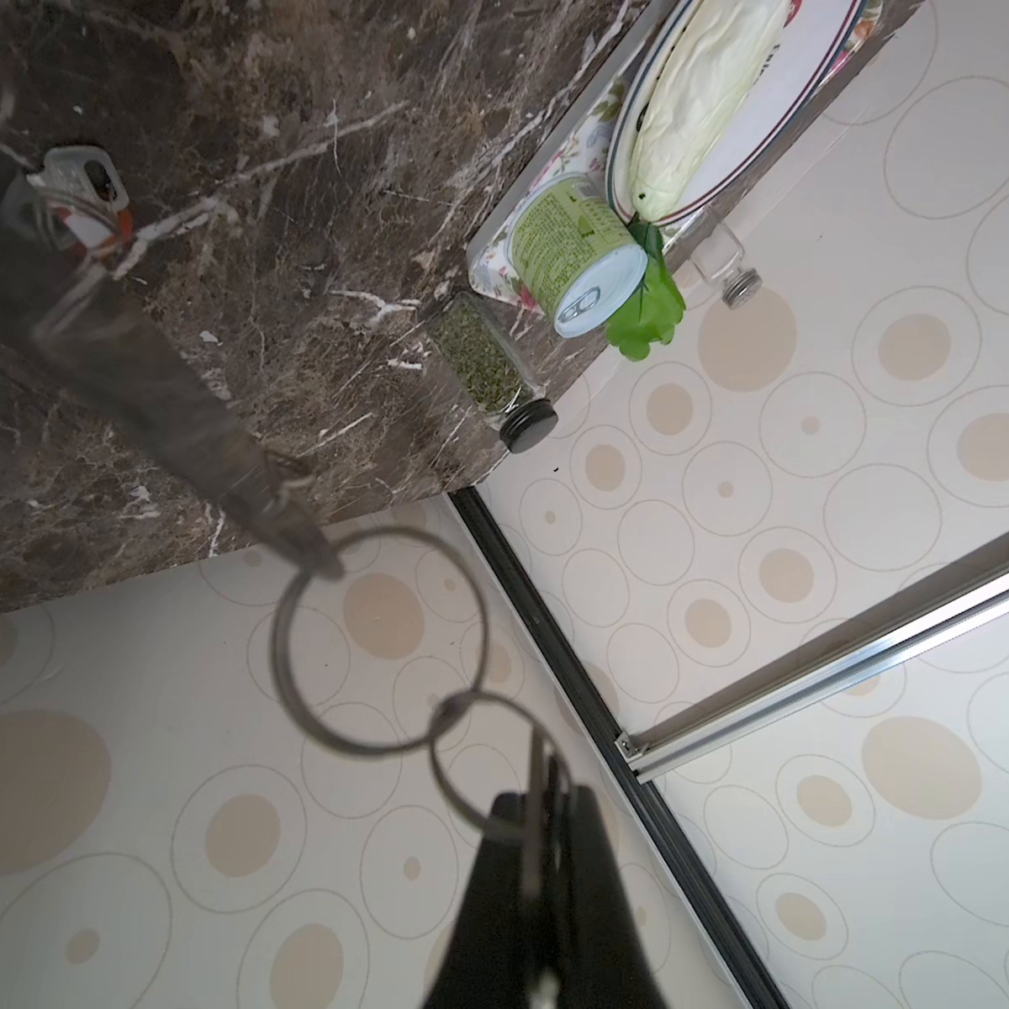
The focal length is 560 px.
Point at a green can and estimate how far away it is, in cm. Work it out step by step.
Position in the image: (575, 254)
Opposite edges: (525, 285), (623, 222)
Span in the image = √((623 − 525)² + (285 − 222)²) = 117 px
True span ≈ 7.1 cm
Depth = focal length × true span / span in the image = 560 × 7.1 / 117 = 34.0 cm
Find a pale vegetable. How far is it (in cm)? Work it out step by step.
Position in the image: (732, 33)
Opposite edges: (659, 76), (731, 118)
Span in the image = √((731 − 659)² + (118 − 76)²) = 83 px
True span ≈ 4.6 cm
Depth = focal length × true span / span in the image = 560 × 4.6 / 83 = 31.0 cm
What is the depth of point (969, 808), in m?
0.570
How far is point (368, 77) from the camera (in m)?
0.236
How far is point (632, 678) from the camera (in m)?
0.766
